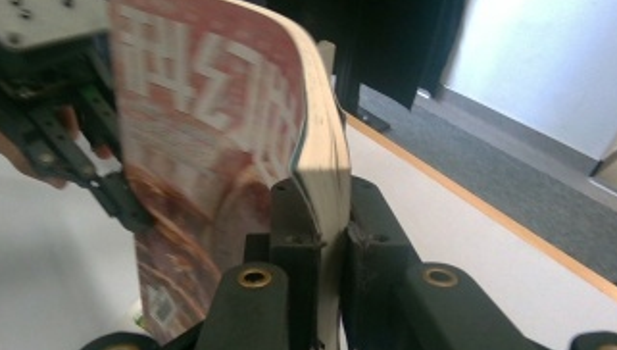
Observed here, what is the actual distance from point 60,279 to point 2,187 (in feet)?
0.573

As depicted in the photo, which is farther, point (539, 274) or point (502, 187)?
point (502, 187)

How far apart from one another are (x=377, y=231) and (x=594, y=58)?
6.043 feet

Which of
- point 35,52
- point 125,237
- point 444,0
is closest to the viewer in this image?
point 35,52

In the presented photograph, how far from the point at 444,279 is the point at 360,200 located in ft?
0.094

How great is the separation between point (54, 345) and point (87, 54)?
0.776 feet

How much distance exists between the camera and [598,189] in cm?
163.7

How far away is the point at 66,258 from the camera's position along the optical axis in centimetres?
38.9

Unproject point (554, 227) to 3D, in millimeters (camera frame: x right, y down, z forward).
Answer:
(834, 181, 1460)

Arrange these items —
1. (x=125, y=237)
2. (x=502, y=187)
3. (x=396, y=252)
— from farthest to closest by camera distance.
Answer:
(x=502, y=187) > (x=125, y=237) > (x=396, y=252)

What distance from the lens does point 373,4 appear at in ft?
5.074

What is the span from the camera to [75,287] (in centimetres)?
36.4

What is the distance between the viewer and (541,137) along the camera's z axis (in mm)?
1776

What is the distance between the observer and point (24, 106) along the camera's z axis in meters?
0.223

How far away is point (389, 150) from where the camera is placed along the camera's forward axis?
580 mm

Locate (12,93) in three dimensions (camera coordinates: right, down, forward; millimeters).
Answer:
(-163, -45, 220)

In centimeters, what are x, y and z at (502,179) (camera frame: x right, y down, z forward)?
(74.5, 2.0, 165.2)

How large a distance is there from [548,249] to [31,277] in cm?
53.0

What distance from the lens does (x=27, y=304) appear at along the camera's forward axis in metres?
0.346

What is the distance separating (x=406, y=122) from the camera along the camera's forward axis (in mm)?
1939

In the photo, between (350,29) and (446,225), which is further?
(350,29)

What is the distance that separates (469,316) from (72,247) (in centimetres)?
43.0
